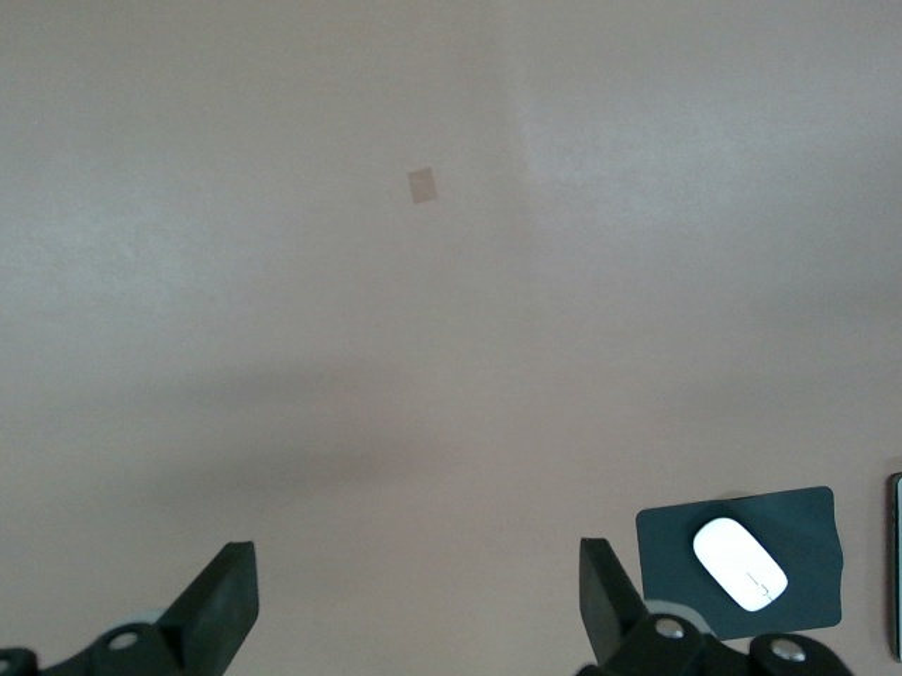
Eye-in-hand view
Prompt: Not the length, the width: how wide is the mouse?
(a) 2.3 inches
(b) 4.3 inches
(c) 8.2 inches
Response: (a) 2.3 inches

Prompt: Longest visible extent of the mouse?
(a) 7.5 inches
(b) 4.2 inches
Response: (b) 4.2 inches

